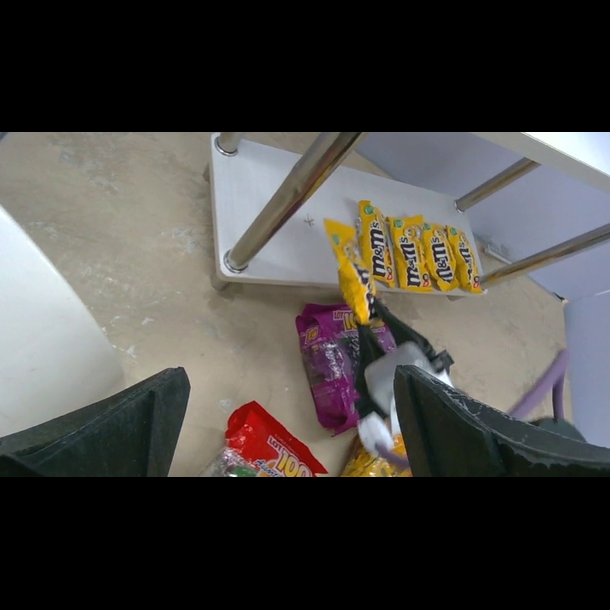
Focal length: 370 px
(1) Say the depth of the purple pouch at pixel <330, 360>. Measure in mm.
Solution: About 460 millimetres from the camera.
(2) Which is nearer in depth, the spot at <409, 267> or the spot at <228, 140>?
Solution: Closer: the spot at <228, 140>
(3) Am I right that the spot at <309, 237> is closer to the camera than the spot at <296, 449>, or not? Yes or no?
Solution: no
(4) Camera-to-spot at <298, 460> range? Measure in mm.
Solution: That's 388 millimetres.
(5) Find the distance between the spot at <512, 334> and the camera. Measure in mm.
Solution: About 777 millimetres from the camera.
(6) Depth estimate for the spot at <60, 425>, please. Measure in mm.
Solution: I'd say 86 millimetres.
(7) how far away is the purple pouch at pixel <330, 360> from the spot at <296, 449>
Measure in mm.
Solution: Just about 115 millimetres.
